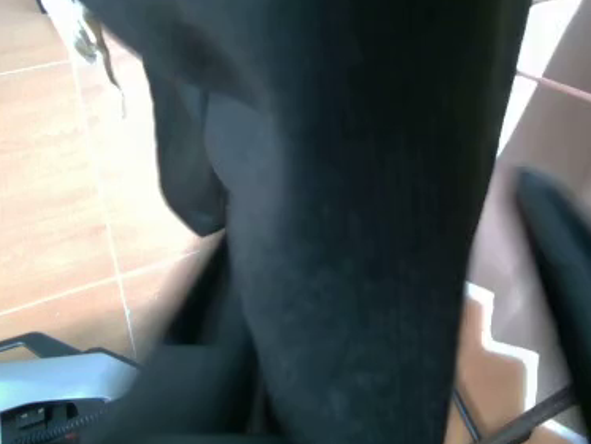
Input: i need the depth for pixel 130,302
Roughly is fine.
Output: Around 1.3 m.
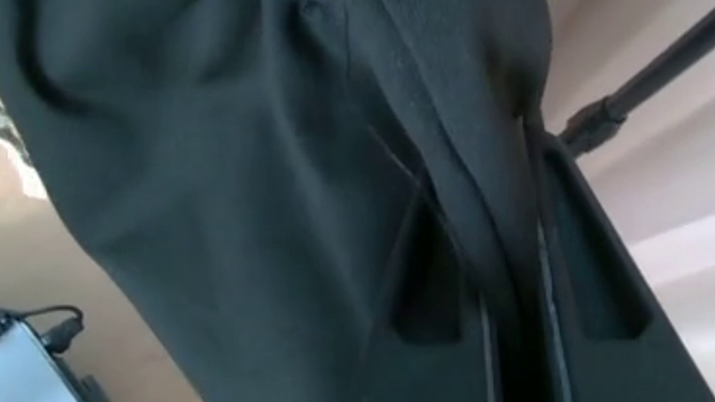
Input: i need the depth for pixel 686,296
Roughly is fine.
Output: Around 0.9 m.
